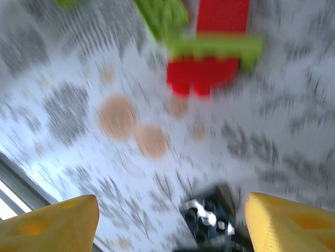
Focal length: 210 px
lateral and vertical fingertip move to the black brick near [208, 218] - 1.1 inches to the right, 2.0 inches down.
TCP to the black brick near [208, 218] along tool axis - 1.4 inches.
